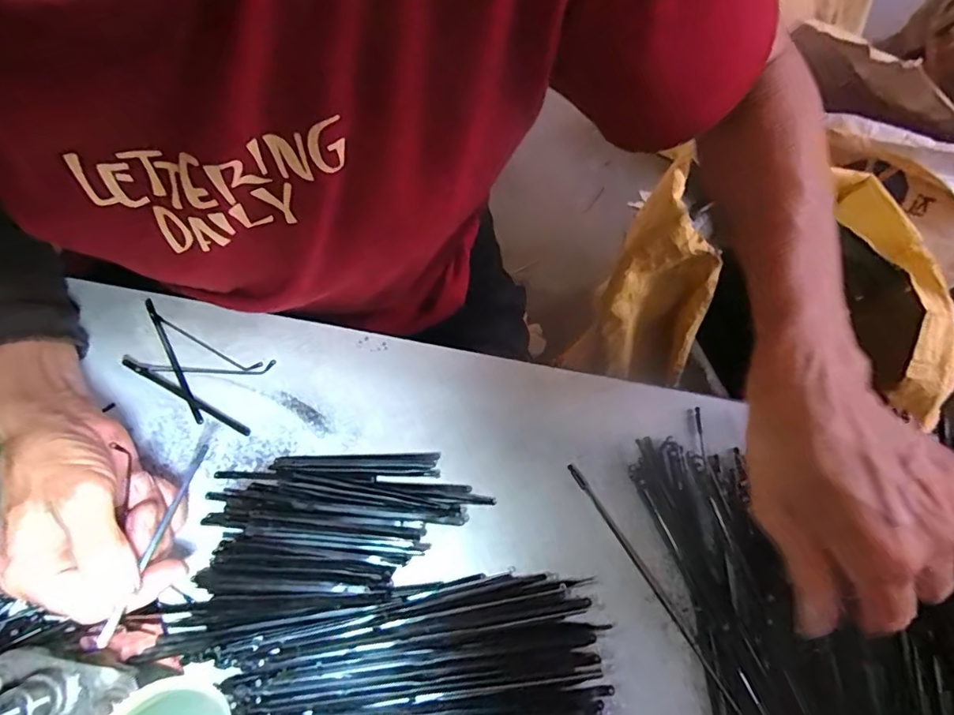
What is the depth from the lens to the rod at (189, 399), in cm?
34.1
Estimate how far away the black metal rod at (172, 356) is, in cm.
34.9
